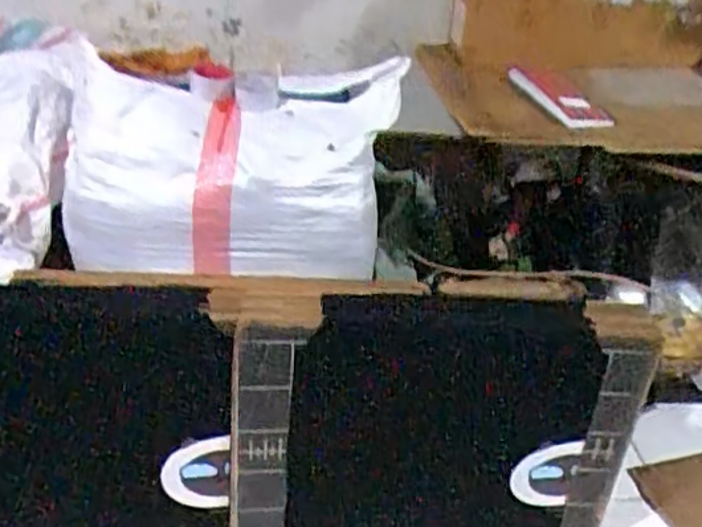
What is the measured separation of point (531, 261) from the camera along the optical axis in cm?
207.7

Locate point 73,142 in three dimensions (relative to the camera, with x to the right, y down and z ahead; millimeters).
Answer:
(-534, -233, 1442)

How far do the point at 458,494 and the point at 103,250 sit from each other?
90.4 cm

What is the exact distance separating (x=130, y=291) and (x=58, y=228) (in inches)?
8.75

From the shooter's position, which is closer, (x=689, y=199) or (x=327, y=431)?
(x=327, y=431)

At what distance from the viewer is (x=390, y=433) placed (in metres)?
1.545

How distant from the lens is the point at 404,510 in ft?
5.362

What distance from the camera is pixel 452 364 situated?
4.893 feet

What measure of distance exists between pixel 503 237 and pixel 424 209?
299 mm

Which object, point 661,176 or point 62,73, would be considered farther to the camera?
point 661,176

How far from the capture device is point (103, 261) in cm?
142.3

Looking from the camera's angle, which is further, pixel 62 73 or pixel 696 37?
pixel 696 37

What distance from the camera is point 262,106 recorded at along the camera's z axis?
1.384 meters

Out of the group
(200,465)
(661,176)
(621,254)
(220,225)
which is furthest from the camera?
(621,254)

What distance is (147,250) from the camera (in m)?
1.359

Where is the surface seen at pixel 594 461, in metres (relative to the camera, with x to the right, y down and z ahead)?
(0.508, 0.414, 1.567)

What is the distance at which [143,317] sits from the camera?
4.552ft

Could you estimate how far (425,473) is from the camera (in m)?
1.604

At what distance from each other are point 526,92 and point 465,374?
56.7 cm

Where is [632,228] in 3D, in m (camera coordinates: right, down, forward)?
(0.709, -0.088, 1.888)

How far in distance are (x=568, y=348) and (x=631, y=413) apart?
7.51 inches

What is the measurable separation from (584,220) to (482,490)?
2.313 ft

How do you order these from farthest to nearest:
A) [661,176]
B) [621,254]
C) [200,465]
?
[621,254], [661,176], [200,465]
